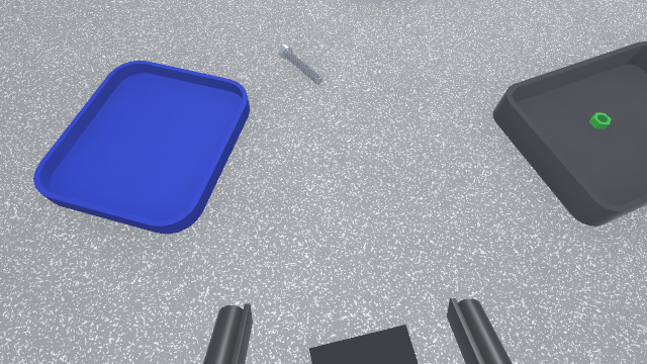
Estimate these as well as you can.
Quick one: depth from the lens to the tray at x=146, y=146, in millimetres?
302 millimetres, roughly.
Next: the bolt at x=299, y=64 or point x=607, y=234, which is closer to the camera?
Point x=607, y=234 is closer.
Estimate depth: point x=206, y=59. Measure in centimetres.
Depth: 35.8 centimetres.
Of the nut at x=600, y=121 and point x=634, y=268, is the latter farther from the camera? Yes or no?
no
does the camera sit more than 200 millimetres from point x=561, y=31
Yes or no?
yes
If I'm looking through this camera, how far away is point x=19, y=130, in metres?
Close to 0.311 metres.
